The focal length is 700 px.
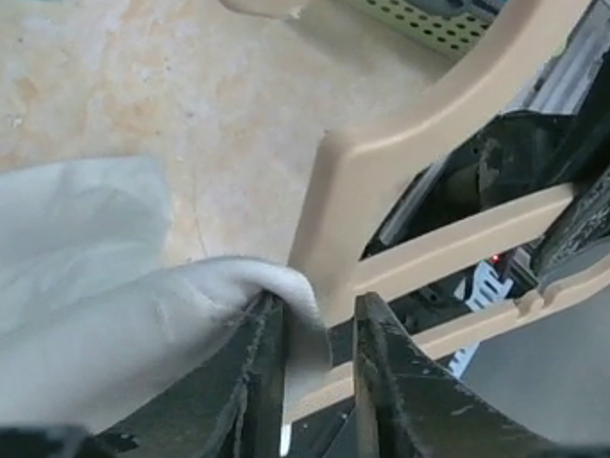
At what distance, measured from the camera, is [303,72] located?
0.600m

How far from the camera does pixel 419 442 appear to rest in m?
0.075

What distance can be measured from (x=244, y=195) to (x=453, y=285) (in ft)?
0.653

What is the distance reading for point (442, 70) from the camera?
657mm

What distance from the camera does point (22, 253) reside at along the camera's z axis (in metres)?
0.490

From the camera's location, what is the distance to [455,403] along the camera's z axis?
3.53 inches

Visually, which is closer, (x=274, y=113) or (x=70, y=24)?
(x=70, y=24)

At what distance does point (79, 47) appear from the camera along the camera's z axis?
531mm

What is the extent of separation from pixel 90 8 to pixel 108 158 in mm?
120

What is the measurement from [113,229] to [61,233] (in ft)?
0.119

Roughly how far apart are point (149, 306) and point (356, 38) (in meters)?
0.524

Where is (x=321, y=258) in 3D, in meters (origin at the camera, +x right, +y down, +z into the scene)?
(0.003, 0.006, 0.144)

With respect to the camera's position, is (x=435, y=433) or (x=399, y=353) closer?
(x=435, y=433)

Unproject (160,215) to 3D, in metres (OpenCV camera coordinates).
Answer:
(-0.110, -0.010, 0.532)

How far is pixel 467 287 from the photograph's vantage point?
24.27 inches

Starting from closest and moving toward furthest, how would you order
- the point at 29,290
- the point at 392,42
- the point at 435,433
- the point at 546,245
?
1. the point at 435,433
2. the point at 546,245
3. the point at 29,290
4. the point at 392,42

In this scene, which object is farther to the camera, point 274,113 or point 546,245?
point 274,113

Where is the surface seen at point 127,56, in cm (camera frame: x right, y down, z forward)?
(-13.8, -13.4, 54.3)

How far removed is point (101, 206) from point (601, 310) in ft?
1.566

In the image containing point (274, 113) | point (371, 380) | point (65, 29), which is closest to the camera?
point (371, 380)

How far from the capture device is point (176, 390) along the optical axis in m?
0.094

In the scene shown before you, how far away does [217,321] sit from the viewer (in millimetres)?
141

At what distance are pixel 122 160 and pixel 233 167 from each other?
0.087 metres
